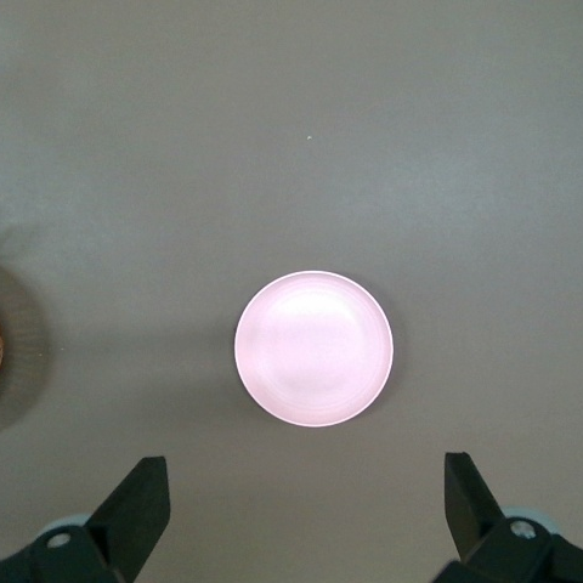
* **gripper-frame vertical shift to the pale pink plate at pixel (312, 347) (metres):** down 0.06
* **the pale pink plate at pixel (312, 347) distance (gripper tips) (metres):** 0.44
